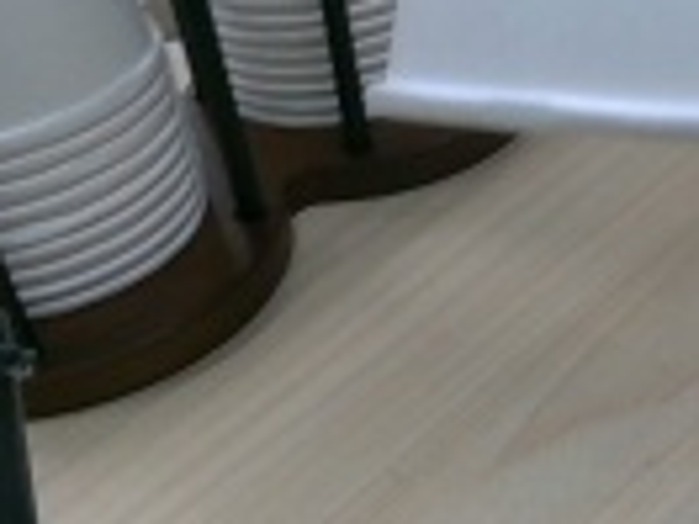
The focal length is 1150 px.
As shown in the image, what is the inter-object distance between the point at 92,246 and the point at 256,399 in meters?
0.049

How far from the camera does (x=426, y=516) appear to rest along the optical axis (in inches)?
8.19

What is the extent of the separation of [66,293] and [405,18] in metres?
0.147

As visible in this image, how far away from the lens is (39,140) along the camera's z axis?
24.0 cm

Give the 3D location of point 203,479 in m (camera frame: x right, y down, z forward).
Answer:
(-0.027, 0.042, 0.227)

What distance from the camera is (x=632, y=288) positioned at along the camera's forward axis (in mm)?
251

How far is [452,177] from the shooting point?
11.94 inches

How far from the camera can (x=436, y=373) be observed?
24.0 cm

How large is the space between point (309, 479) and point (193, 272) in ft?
0.215

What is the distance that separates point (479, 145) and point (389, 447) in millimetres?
108

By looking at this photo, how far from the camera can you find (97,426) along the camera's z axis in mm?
245

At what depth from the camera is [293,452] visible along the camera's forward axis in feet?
0.747

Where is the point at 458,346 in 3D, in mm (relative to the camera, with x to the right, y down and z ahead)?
(24, 18, 246)

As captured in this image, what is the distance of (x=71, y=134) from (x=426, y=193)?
0.095 metres

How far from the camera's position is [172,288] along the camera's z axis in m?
0.262

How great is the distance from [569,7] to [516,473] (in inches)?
4.58

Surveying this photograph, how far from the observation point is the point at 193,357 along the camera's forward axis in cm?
25.5

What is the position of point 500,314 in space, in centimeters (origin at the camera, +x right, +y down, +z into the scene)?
(3.4, 1.2, 25.3)
